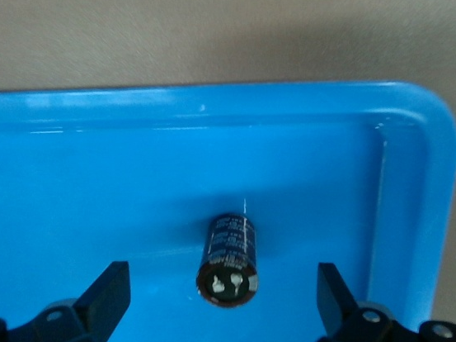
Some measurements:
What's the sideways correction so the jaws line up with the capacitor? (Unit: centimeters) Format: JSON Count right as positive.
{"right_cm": 0.4}

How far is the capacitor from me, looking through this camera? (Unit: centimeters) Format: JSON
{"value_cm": 15.8}

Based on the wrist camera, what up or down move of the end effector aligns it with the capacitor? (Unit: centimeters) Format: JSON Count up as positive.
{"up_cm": 1.9}

